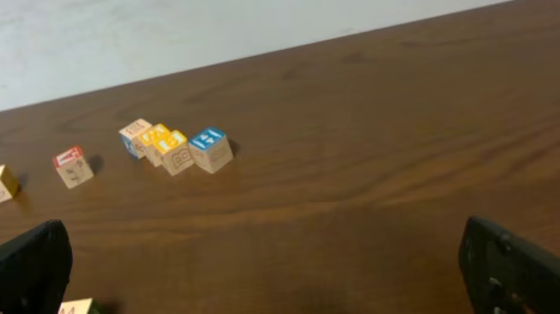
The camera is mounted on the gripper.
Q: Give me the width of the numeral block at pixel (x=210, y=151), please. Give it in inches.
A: roughly 1.6 in
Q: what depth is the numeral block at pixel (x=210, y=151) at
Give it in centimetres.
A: The camera is 38.0 cm from the numeral block at pixel (x=210, y=151).
